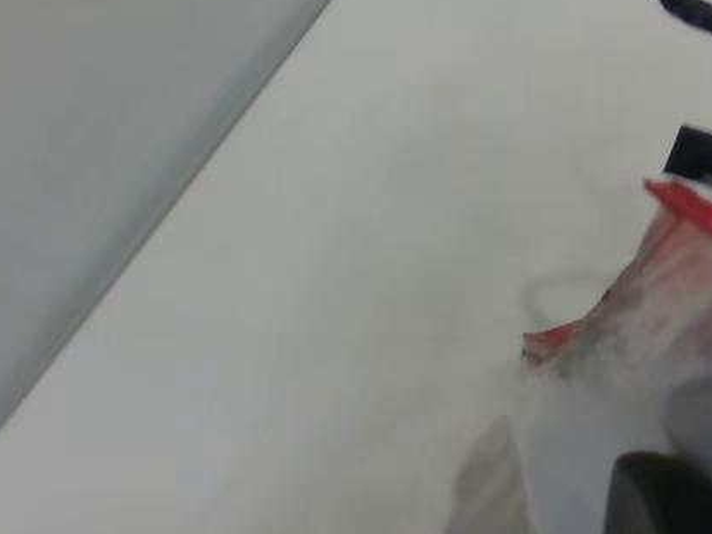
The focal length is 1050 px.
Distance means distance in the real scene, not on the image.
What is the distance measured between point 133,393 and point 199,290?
6.4 cm

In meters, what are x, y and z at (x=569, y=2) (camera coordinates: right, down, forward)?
(0.128, -0.159, 0.651)

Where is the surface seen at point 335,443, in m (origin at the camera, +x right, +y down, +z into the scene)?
(-0.009, 0.074, 0.439)

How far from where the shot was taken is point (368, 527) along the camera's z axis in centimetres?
41.2

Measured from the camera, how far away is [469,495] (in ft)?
1.38

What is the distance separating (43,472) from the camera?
0.45 metres

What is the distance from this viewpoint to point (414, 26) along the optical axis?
0.64m

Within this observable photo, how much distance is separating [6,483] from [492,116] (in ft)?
1.02

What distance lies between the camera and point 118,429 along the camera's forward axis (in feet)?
1.51

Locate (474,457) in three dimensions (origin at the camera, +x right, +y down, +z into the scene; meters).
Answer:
(0.048, 0.078, 0.431)

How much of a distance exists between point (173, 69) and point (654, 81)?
263mm

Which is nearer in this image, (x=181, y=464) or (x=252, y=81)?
(x=181, y=464)

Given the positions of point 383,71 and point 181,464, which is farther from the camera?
point 383,71

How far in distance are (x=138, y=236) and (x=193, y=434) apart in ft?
0.51

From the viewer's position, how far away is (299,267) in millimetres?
510

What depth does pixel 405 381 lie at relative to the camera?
1.501 feet

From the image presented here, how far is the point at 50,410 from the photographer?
0.47m

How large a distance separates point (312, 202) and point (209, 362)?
0.361ft

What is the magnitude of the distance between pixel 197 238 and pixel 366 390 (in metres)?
0.13

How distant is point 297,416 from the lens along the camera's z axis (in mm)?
450
